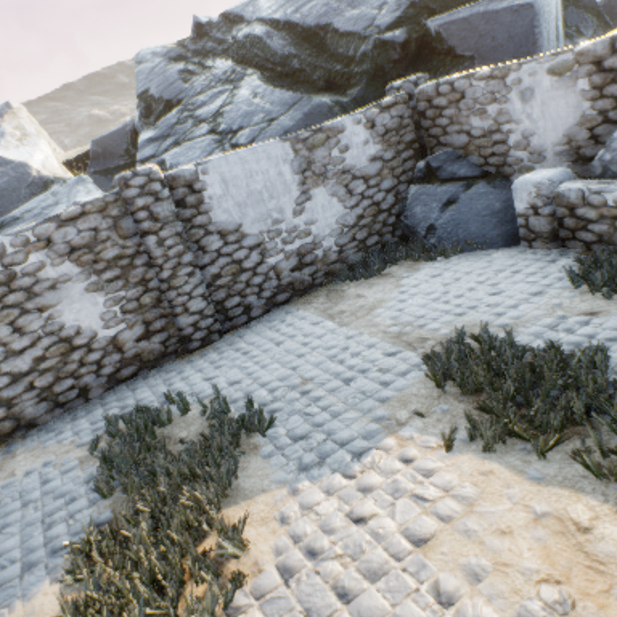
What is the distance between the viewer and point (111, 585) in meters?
4.57

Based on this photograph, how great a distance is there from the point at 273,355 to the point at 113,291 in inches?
113

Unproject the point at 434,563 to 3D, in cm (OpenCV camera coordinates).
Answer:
(92, 186, 390)

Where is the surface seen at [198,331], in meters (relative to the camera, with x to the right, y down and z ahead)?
(-1.96, 0.40, 9.03)

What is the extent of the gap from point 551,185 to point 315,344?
4.49 meters

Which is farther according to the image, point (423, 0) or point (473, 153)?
point (423, 0)

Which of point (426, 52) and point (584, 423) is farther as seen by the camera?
point (426, 52)

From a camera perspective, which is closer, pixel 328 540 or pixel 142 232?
pixel 328 540

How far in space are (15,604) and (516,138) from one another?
9.66 metres

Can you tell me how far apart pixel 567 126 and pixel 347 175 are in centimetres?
384

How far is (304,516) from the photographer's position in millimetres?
4686

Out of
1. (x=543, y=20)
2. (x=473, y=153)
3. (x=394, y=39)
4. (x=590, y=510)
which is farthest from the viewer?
(x=394, y=39)

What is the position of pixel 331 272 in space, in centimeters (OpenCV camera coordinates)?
(44, -74, 1032)

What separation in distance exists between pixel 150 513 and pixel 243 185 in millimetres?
5821

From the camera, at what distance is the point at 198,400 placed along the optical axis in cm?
706

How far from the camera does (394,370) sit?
655 cm

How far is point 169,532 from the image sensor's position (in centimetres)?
469

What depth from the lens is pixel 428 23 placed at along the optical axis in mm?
11983

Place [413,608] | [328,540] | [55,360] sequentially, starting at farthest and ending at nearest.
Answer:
[55,360] → [328,540] → [413,608]

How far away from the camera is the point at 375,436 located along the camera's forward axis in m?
5.46

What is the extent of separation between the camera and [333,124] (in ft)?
32.1

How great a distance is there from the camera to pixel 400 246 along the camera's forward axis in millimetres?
10549

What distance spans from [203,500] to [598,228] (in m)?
6.82
